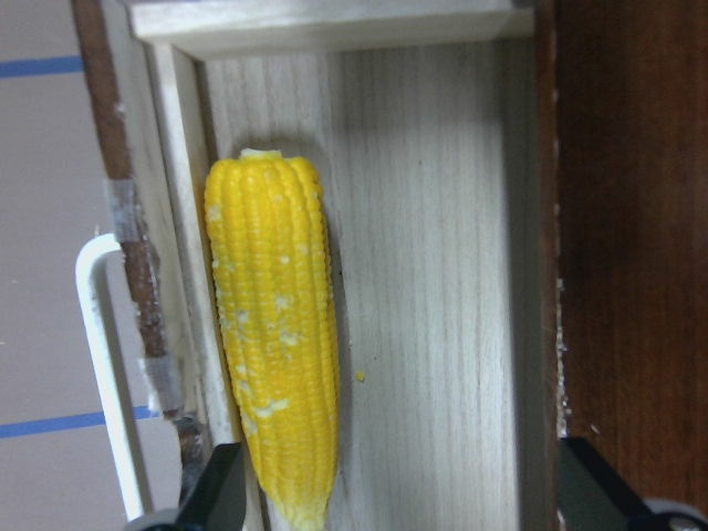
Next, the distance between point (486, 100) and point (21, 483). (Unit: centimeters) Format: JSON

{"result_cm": 41.0}

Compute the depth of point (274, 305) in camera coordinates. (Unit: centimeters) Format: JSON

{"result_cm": 21.2}

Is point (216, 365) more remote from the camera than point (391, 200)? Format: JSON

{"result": false}

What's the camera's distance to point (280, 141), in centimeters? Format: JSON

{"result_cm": 24.6}

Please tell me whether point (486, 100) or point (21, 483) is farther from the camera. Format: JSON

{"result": "point (21, 483)"}

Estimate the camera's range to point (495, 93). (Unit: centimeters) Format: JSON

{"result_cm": 24.8}

